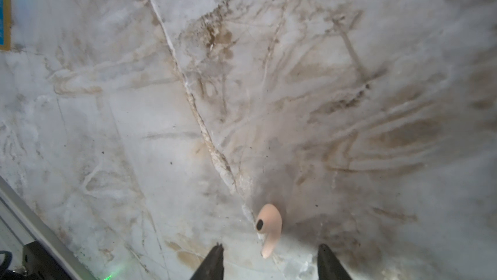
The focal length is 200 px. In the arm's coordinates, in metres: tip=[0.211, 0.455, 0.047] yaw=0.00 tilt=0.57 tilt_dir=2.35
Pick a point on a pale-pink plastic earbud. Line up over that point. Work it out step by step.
Pale-pink plastic earbud: pixel (268, 229)
Going straight down, the gripper lands at: (284, 231)
Error right in the picture ≈ -0.008 m
Error up in the picture ≈ 0.002 m
Picture right, in the arm's axes = (cos(yaw), sin(yaw)) = (cos(0.00), sin(0.00)) = (1.000, 0.000)
Picture up, in the arm's axes = (-sin(yaw), cos(yaw)) = (0.000, 1.000)
Move = error right · picture right + error up · picture up = -0.008 · (1.000, 0.000) + 0.002 · (0.000, 1.000) = (-0.008, 0.002) m
Goal = tip + move = (0.211, 0.455) + (-0.008, 0.002) = (0.203, 0.457) m
Length of the move = √((-0.008)² + 0.002²) = 0.008 m
Lined up before the move (within 0.02 m)? 0.008 < 0.02, so yes
